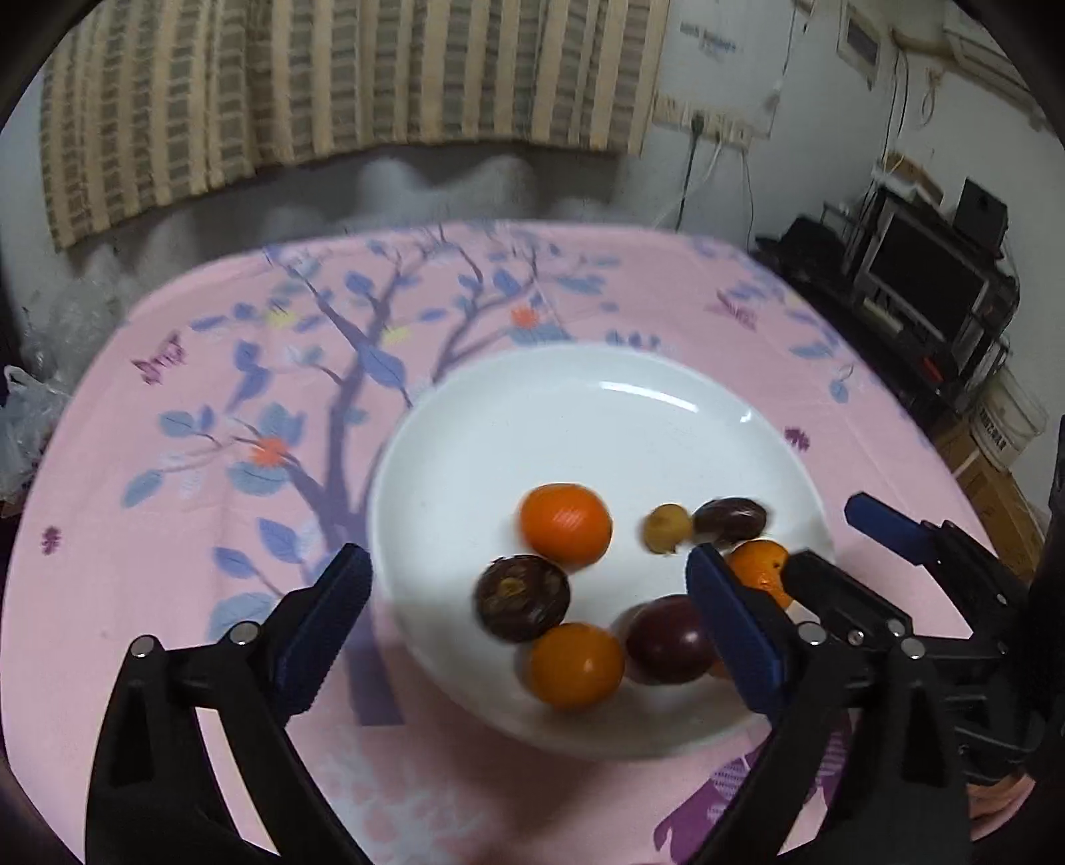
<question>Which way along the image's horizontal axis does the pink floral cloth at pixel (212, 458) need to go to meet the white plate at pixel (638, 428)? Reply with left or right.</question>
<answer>Right.</answer>
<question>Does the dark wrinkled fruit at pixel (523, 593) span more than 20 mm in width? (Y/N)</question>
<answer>Y.</answer>
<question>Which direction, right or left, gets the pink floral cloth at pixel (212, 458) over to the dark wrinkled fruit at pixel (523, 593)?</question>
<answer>Right.</answer>
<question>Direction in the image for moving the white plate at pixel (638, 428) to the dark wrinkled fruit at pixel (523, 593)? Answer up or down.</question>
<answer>Down.</answer>
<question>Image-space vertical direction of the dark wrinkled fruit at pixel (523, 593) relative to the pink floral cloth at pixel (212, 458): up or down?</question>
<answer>Down.</answer>
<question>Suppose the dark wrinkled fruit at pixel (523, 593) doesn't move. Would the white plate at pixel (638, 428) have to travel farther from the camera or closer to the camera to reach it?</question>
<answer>Closer.</answer>
